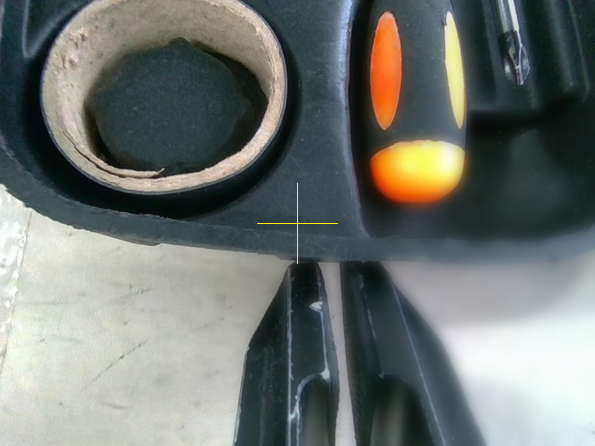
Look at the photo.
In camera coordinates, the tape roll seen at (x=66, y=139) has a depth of 4 in.
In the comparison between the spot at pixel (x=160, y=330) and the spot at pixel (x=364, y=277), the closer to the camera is the spot at pixel (x=364, y=277).
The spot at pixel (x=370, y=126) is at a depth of 4 in.
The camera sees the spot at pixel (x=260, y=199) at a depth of 4 in.
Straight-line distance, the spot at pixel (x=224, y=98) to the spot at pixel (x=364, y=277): 2 in.
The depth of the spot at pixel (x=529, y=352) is 4 in.
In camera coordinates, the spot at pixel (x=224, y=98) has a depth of 4 in.
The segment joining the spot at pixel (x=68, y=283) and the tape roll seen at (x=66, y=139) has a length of 2 in.
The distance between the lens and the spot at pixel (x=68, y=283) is 5 in.
